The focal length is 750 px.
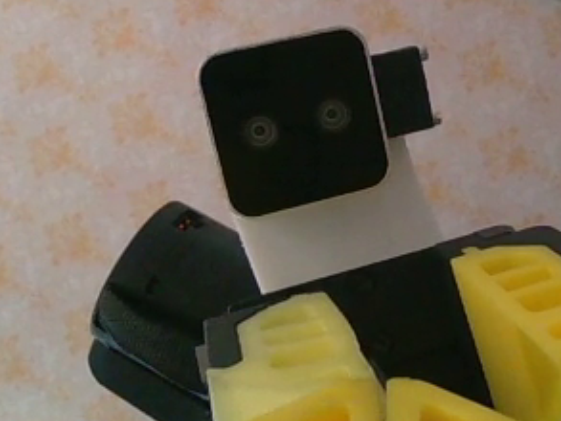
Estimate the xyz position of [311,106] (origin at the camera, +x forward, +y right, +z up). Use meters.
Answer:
(0.180, 0.007, 0.025)

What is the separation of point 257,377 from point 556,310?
0.052 meters

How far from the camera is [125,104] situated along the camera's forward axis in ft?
2.700

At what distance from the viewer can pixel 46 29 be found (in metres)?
0.840

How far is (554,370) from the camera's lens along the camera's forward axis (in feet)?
0.379

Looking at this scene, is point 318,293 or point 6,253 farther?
point 6,253

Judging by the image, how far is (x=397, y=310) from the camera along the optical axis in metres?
0.172

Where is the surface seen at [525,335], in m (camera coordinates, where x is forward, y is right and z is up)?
(0.124, 0.041, -0.021)

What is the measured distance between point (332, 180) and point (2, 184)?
2.392 ft

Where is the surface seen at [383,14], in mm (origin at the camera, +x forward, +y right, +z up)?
(772, 108, 207)

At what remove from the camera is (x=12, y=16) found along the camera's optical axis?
0.848 meters

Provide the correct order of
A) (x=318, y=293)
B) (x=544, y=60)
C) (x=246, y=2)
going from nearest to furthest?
1. (x=318, y=293)
2. (x=544, y=60)
3. (x=246, y=2)

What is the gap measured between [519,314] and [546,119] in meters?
0.663

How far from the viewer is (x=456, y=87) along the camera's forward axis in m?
0.757

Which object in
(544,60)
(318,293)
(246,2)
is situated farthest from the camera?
(246,2)

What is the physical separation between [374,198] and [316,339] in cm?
5.7

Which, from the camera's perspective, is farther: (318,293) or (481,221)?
(481,221)

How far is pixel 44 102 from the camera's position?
33.05 inches

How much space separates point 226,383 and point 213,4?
719mm

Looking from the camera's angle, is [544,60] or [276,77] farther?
[544,60]

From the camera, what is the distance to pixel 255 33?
797 mm

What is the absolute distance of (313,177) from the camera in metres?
0.184

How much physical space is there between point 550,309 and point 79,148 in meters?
0.752
